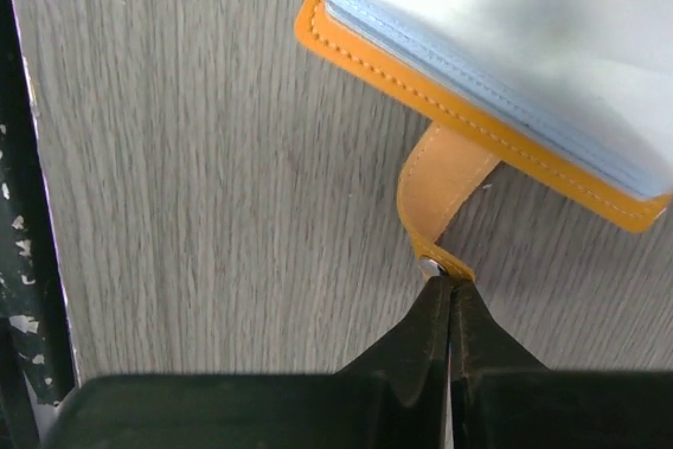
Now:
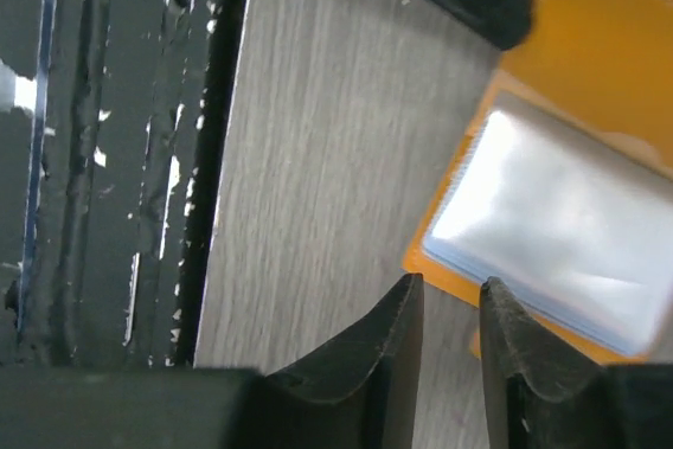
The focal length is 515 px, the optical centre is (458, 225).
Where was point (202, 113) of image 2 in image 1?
out of view
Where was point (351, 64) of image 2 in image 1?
out of view
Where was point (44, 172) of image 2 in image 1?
out of view
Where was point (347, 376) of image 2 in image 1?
on the gripper
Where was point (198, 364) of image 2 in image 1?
[67, 281]
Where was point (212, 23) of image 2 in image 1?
out of view
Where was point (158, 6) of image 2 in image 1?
out of view
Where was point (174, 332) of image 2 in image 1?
[22, 244]
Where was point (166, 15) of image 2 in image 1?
out of view
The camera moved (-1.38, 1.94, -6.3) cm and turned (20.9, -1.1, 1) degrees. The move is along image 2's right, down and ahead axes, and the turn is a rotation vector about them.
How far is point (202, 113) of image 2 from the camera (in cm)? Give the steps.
In image 1: out of view, so can't triangulate
Estimated depth: about 19.4 cm
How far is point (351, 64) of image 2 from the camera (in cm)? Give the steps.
In image 1: out of view, so can't triangulate
Estimated depth: about 19.2 cm
